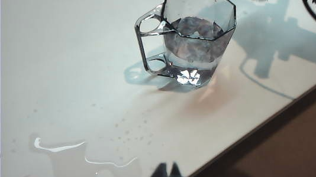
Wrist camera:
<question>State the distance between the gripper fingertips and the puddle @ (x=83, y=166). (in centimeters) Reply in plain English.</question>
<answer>The gap is 22.3 cm.</answer>
